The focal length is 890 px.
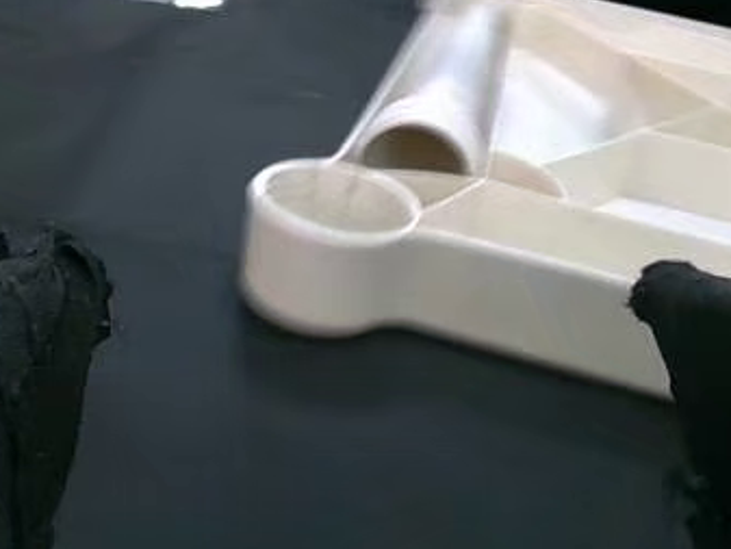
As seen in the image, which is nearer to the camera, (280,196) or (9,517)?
(9,517)

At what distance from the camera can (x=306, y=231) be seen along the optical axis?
264mm

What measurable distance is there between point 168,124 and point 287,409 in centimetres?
19.9

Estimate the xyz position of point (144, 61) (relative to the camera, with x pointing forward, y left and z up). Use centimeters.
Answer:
(46.8, 12.1, 11.6)

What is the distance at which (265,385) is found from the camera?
25.5cm

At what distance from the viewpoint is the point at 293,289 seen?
0.897ft

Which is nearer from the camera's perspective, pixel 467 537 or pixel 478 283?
pixel 467 537

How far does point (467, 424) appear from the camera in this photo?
26.0cm

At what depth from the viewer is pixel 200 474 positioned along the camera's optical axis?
0.222m

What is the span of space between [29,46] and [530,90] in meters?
0.287

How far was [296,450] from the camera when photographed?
0.774ft

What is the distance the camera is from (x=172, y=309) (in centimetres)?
27.8

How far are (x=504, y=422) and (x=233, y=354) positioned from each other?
0.268 ft

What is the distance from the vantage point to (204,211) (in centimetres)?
33.8

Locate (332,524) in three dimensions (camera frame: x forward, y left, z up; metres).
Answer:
(0.217, 0.008, -0.059)

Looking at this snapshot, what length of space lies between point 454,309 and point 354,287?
1.37 inches

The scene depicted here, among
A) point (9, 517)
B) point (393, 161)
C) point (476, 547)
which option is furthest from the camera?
point (393, 161)

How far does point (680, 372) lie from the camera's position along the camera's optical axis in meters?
0.099

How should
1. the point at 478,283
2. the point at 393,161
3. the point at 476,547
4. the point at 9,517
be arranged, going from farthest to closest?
the point at 393,161, the point at 478,283, the point at 476,547, the point at 9,517

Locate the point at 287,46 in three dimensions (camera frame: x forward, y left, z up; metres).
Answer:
(0.547, 0.050, 0.145)

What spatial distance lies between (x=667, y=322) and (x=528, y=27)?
515mm

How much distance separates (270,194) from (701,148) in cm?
23.2

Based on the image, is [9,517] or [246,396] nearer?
[9,517]
